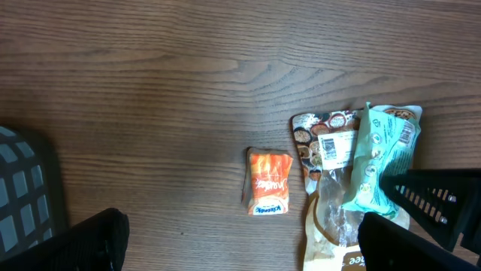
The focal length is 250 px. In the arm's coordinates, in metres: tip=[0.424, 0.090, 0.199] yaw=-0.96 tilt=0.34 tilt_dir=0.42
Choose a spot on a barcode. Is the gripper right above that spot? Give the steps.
Barcode: at (328, 142)
Where the gripper would land: (229, 143)
Error right in the picture ≈ 0.111 m
Error up in the picture ≈ 0.005 m
Picture right, in the arm's axes = (cos(yaw), sin(yaw)) = (cos(-0.96), sin(-0.96)) = (0.574, -0.819)
Picture up, in the arm's axes = (-sin(yaw), cos(yaw)) = (0.819, 0.574)
Move = error right × picture right + error up × picture up = 0.111 × (0.574, -0.819) + 0.005 × (0.819, 0.574) = (0.068, -0.088) m
New position = tip + move = (0.424, 0.090) + (0.068, -0.088) = (0.492, 0.002) m
Distance to move = √(0.068² + (-0.088)²) = 0.111 m
Lined up (within 0.02 m)? 0.111 ≥ 0.02, so no
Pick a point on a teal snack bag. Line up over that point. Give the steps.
Teal snack bag: at (389, 129)
Where the gripper would land: (229, 143)
Error right in the picture ≈ 0.172 m
Error up in the picture ≈ 0.022 m
Picture right, in the arm's axes = (cos(yaw), sin(yaw)) = (cos(-0.96), sin(-0.96)) = (0.574, -0.819)
Picture up, in the arm's axes = (-sin(yaw), cos(yaw)) = (0.819, 0.574)
Move = error right × picture right + error up × picture up = 0.172 × (0.574, -0.819) + 0.022 × (0.819, 0.574) = (0.117, -0.128) m
New position = tip + move = (0.424, 0.090) + (0.117, -0.128) = (0.541, -0.038) m
Distance to move = √(0.117² + (-0.128)²) = 0.173 m
Lined up before moving (within 0.02 m)? 0.173 ≥ 0.02, so no
